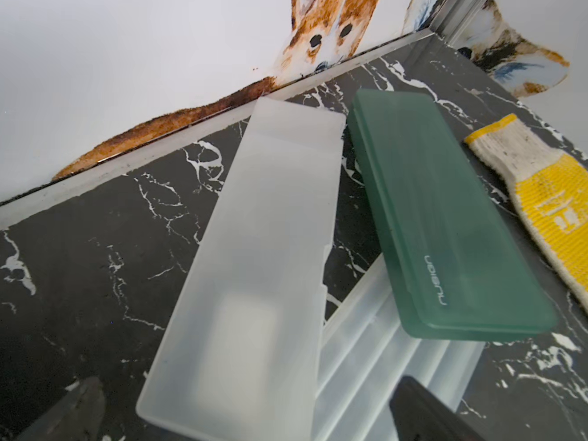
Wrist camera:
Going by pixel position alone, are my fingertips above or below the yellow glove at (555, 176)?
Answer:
below
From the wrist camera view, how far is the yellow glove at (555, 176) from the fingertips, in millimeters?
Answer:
368 mm
